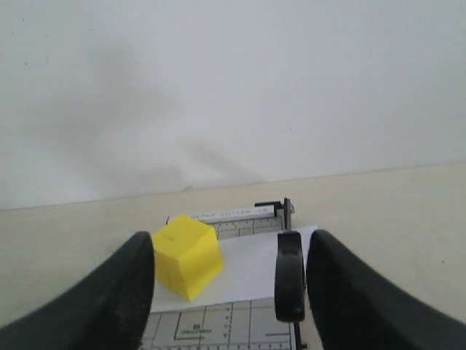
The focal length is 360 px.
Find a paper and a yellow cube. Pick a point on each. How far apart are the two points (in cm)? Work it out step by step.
Paper: pixel (246, 278), depth ≈ 42.2 cm
Yellow cube: pixel (186, 247), depth ≈ 39.8 cm
Gap in the image plane ≈ 7.9 cm
Depth gap = 42.2 − 39.8 = 2.4 cm
Straight-line distance = √(gap in the image plane² + depth gap²) = √(7.9² + 2.4²) = 8.3 cm
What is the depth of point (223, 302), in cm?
39.8
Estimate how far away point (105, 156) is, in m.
0.686
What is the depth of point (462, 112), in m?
0.571
